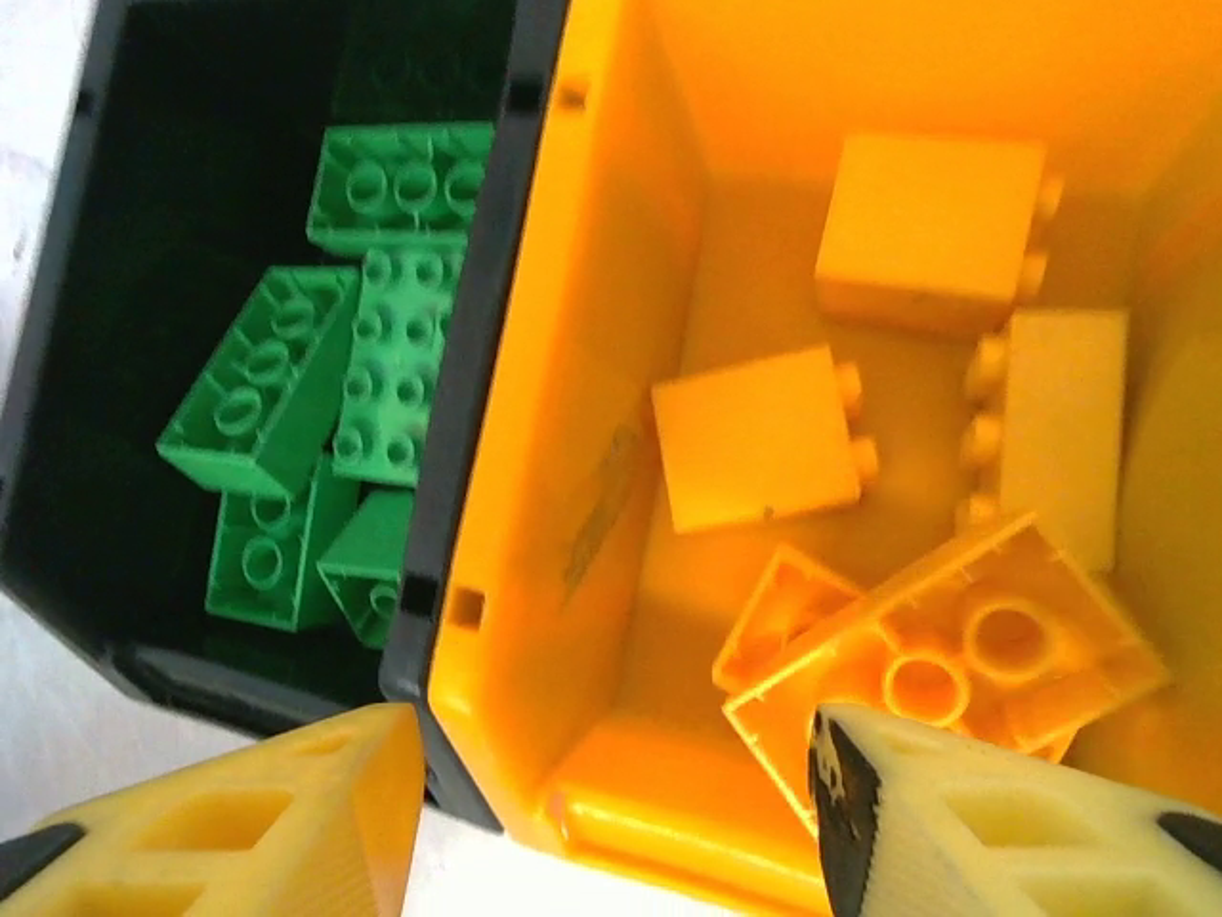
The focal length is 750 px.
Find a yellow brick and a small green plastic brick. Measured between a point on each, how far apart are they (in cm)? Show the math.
Yellow brick: pixel (923, 249), depth ≈ 15.0 cm
Small green plastic brick: pixel (249, 430), depth ≈ 19.0 cm
Offset in the image plane ≈ 15.8 cm
Depth offset = 19.0 - 15.0 = 4.0 cm
Distance = √(offset in the image plane² + depth offset²) = √(15.8² + 4.0²) = 16.3 cm
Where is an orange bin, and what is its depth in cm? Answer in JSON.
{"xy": [701, 119], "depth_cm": 16.7}
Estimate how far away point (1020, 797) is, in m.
0.069
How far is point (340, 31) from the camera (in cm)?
17.7
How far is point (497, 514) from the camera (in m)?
0.123
